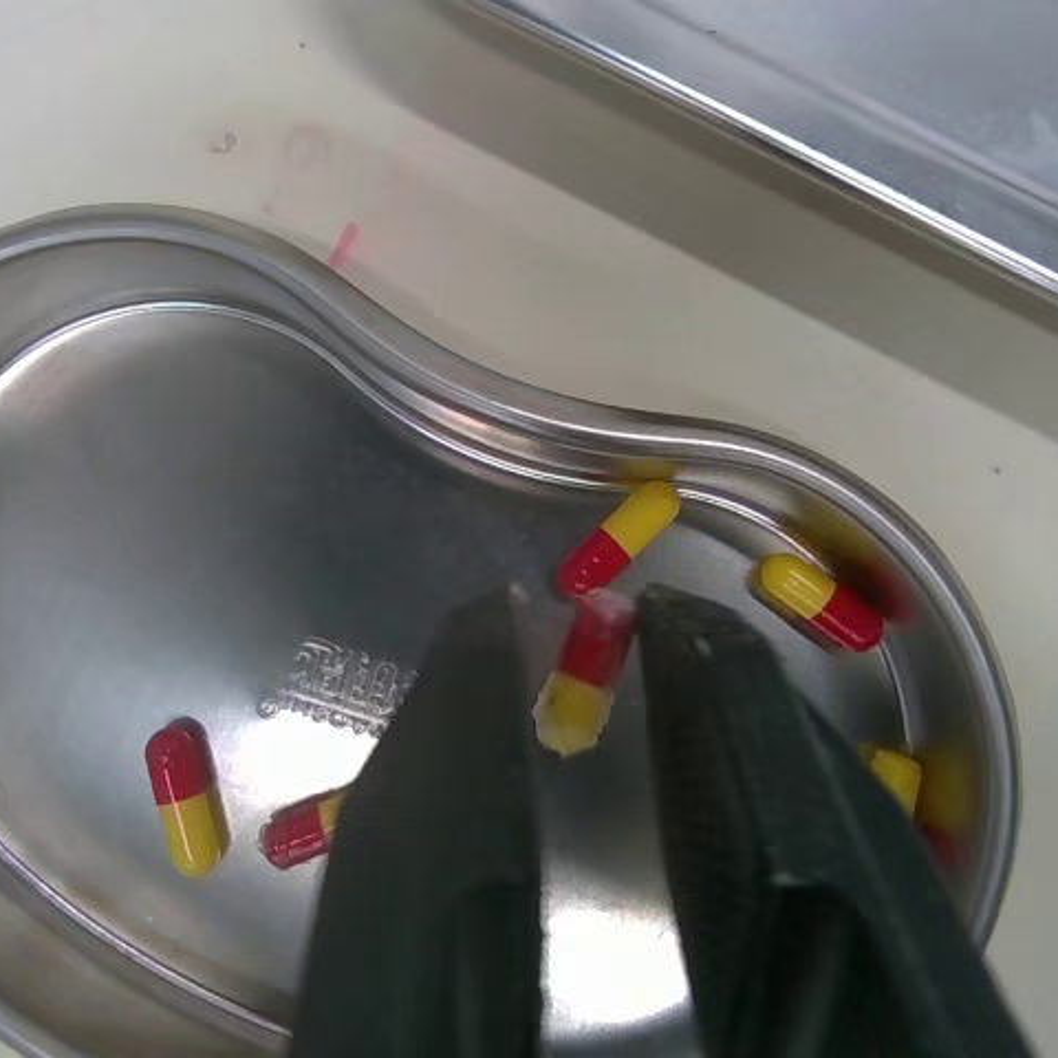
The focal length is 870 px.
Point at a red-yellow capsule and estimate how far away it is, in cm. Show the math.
Position in the image: (179, 754)
Endpoints: (170, 727), (206, 872)
Span in pixels = √((206 - 170)² + (872 - 727)²) = 149 px
True span ≈ 2.3 cm
Depth = focal length × true span / span in pixels = 870 × 2.3 / 149 = 13.4 cm
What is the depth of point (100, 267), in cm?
13.1
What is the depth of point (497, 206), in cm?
14.2
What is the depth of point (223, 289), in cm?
13.4
